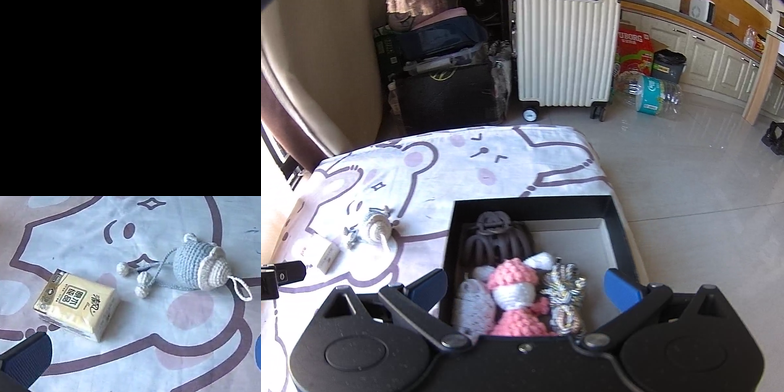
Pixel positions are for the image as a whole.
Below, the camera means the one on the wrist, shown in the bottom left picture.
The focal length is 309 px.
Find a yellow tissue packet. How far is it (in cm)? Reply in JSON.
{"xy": [77, 306], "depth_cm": 29.2}
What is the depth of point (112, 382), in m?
0.272
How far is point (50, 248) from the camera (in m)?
0.371
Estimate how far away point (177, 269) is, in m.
0.312
